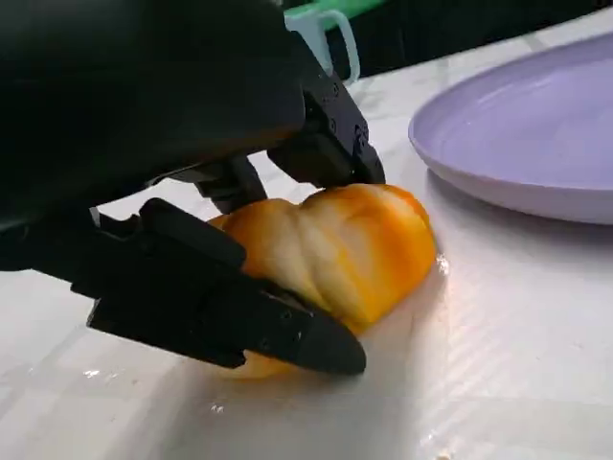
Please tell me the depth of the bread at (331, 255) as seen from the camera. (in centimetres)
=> 12.7 cm.
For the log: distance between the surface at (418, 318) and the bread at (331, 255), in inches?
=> My estimate is 1.7 in.
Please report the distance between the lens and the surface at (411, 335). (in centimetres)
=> Depth: 13.4 cm.
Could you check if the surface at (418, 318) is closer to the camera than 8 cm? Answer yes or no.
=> no
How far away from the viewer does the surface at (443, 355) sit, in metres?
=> Close to 0.123 m.
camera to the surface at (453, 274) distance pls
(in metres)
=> It's roughly 0.152 m from the lens.
